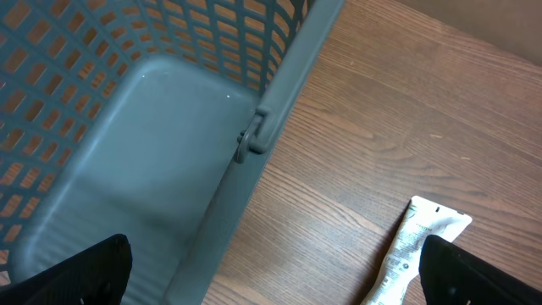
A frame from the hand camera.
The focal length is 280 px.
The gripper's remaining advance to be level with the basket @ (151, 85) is 13.8 inches.
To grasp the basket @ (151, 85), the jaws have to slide left.
